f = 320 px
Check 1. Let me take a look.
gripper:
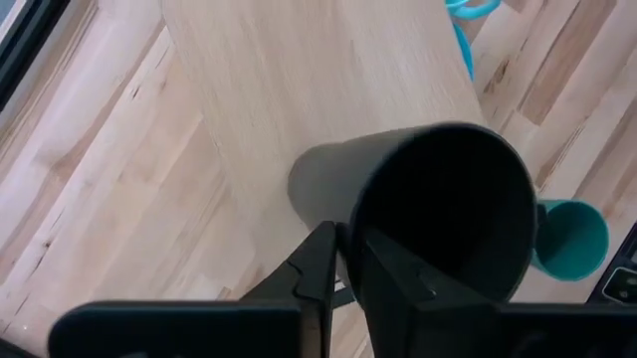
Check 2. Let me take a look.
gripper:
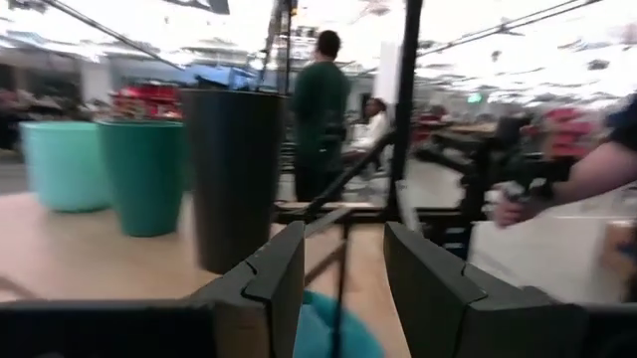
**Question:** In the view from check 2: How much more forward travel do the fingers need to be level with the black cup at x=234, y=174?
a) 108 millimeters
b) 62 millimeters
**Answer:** a) 108 millimeters

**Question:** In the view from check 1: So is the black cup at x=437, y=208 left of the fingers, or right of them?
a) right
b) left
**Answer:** a) right

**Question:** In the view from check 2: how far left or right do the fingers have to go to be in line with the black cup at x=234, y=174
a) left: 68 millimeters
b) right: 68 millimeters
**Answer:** a) left: 68 millimeters

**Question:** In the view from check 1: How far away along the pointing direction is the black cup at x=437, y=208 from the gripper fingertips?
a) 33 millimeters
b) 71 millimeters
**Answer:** a) 33 millimeters

